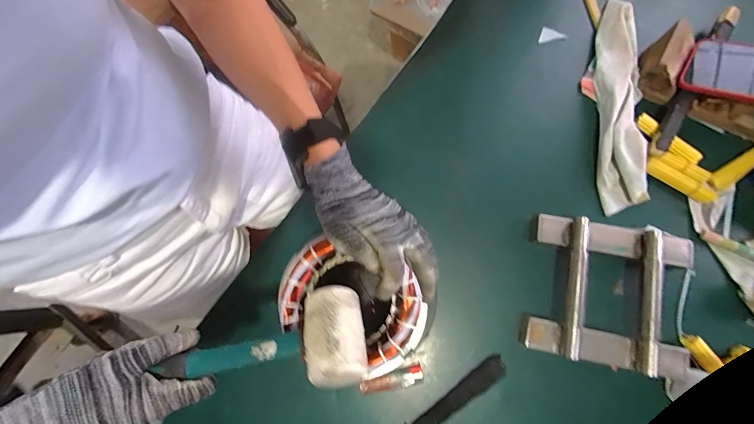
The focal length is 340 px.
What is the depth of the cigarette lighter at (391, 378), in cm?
45.2
